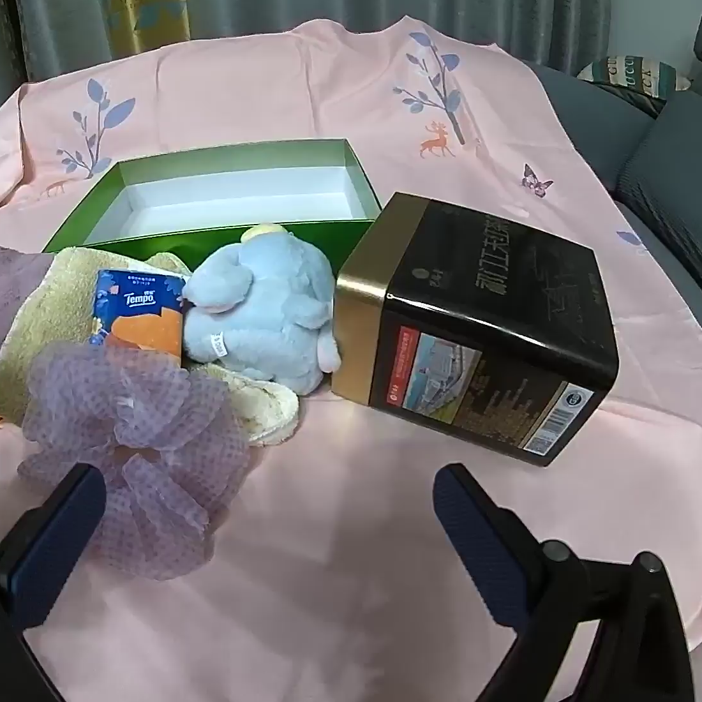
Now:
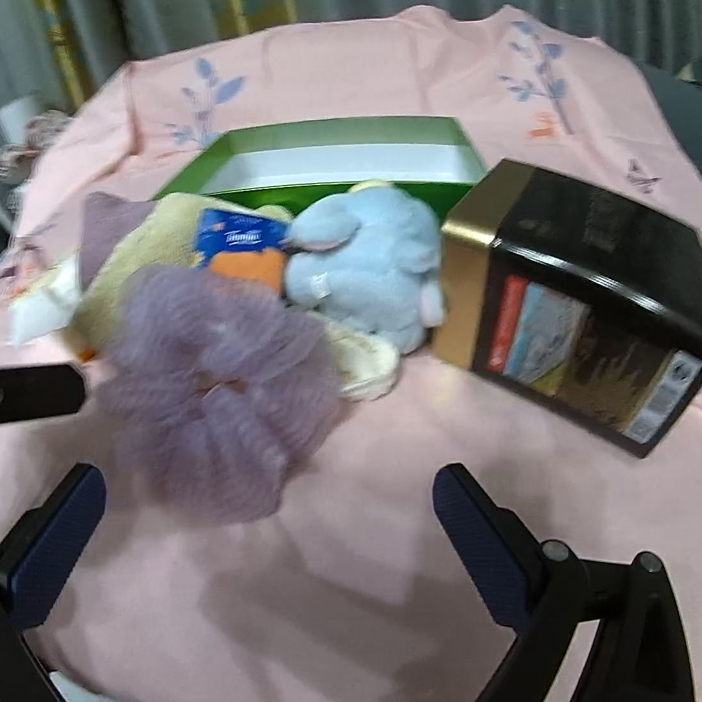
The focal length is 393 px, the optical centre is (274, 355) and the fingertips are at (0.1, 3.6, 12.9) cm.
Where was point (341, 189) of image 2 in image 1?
[233, 235]
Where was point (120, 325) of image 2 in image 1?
[33, 403]
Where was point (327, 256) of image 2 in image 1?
[224, 317]
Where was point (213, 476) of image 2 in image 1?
[144, 540]
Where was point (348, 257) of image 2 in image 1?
[244, 317]
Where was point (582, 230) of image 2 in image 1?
[474, 273]
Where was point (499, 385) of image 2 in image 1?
[397, 416]
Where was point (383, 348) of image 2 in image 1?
[283, 392]
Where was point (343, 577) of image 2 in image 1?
[281, 612]
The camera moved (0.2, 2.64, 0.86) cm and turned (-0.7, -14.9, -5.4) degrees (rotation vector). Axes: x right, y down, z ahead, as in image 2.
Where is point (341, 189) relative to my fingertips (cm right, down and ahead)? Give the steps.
In image 1: (233, 235)
Lens distortion: too large to triangulate
Depth by eye ≈ 24.4 cm
Right of the camera ≈ 4.5 cm
Down from the camera ≈ -11.1 cm
From the fingertips = (right, down, depth) - fingertips = (4.5, -11.1, 24.4) - (0.1, 3.6, 12.9) = (4.4, -14.7, 11.5) cm
Between the fingers? no
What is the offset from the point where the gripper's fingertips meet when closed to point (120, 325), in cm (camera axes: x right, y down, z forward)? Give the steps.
In image 1: (33, 403)
Lens distortion: too large to triangulate
Depth by eye ≈ 17.5 cm
Right of the camera ≈ -7.2 cm
Down from the camera ≈ -1.4 cm
From the fingertips = (right, down, depth) - fingertips = (-7.2, -1.4, 17.5) - (0.1, 3.6, 12.9) = (-7.3, -5.0, 4.6) cm
Between the fingers? no
